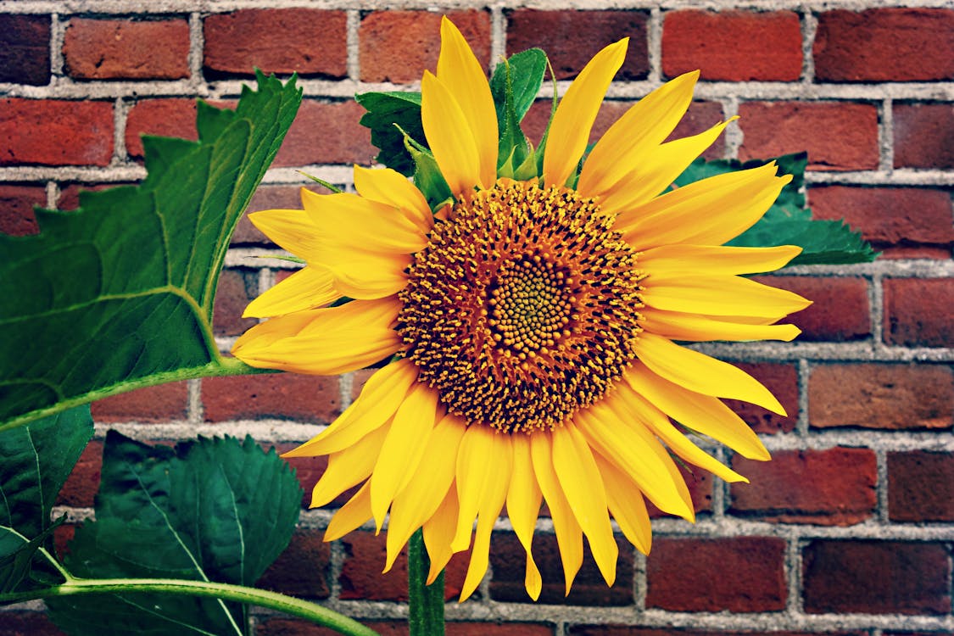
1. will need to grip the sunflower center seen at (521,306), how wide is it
About 4.8 inches.
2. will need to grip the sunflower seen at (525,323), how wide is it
About 10.5 inches.
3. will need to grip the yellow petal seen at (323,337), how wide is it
About 1.1 inches.
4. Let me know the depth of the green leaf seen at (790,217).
About 19.9 inches from the camera.
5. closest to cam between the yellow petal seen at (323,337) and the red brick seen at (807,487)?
The yellow petal is closer to the camera.
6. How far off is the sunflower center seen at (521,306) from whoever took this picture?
The depth is 16.3 inches.
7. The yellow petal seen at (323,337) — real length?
Estimated 2.7 inches.
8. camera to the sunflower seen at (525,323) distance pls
Depth: 16.4 inches.
